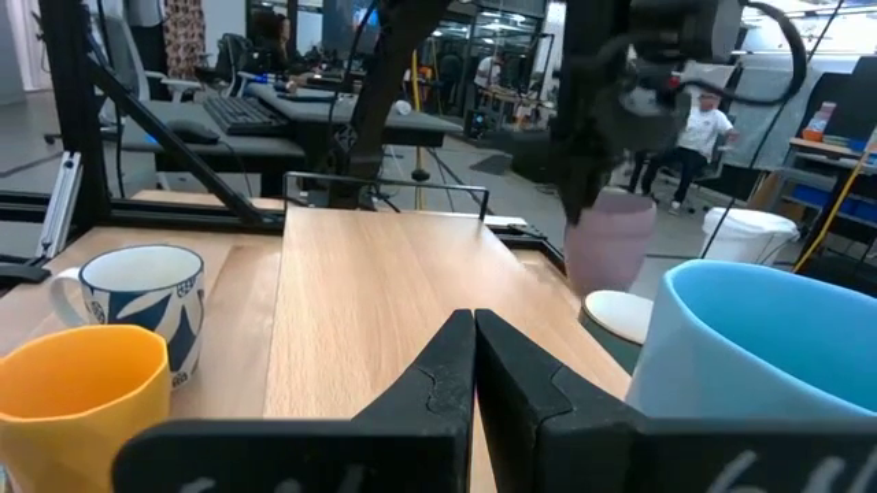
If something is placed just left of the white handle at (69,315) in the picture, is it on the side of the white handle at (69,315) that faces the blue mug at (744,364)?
No.
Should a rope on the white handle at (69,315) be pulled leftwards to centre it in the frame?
No.
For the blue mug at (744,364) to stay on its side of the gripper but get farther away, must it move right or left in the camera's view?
Right.
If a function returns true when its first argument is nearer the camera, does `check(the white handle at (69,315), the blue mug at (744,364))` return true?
No.
